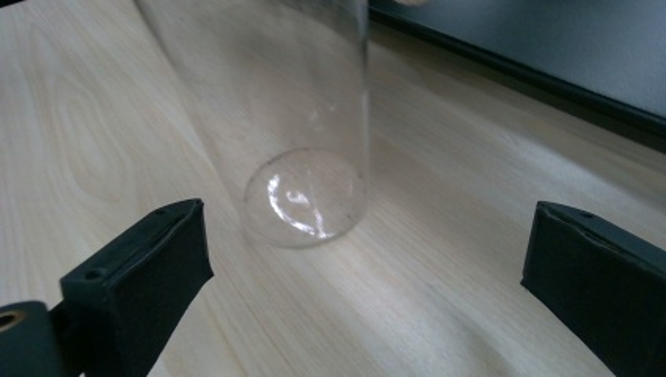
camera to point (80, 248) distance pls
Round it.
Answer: around 17 centimeters
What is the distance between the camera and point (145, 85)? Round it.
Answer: around 25 centimeters
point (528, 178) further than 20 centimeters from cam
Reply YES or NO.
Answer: NO
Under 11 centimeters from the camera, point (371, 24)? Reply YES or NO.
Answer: NO
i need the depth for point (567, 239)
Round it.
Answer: around 8 centimeters
